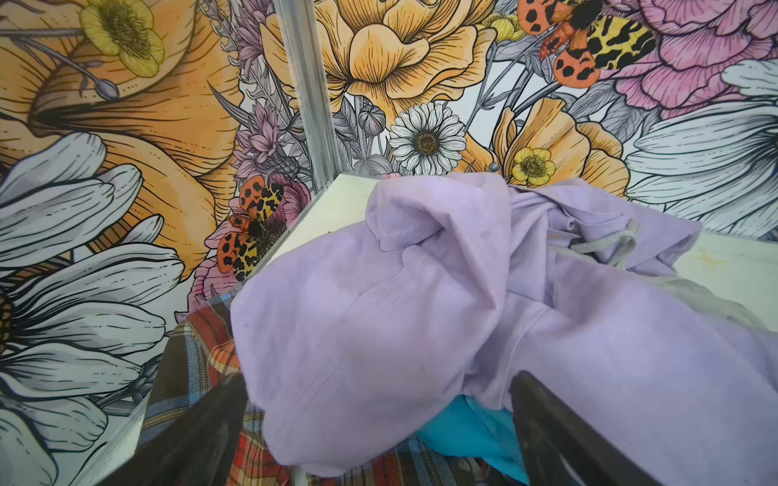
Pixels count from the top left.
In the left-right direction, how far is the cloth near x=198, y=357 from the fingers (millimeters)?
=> Left: 138 mm.
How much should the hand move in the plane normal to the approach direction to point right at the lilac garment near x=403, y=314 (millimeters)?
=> Right: 18 mm and down: 37 mm.
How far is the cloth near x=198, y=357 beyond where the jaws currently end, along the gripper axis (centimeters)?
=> 8.9 cm.
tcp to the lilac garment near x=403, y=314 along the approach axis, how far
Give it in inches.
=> 3.0 in.
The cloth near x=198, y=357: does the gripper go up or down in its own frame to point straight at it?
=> Down.
